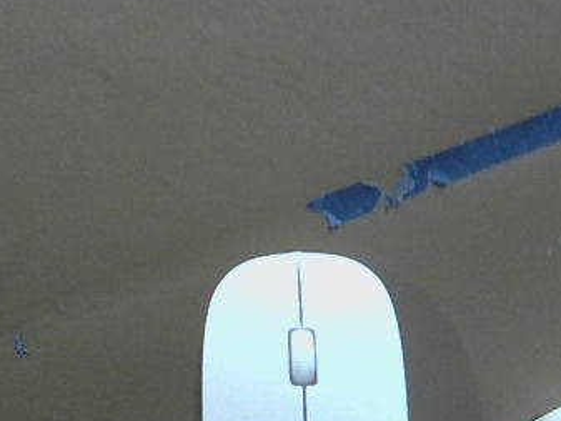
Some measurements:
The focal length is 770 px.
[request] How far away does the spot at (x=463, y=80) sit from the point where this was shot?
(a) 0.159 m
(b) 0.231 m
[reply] (b)
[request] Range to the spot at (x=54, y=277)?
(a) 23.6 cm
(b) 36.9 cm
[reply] (a)
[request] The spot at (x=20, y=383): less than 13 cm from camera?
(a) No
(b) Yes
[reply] (a)
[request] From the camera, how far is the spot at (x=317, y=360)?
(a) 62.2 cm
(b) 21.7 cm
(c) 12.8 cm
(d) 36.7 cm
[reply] (b)
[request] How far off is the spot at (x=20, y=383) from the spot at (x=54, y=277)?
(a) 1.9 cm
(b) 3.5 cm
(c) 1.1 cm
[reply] (b)
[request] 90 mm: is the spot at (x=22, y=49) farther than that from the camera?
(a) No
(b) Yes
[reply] (b)
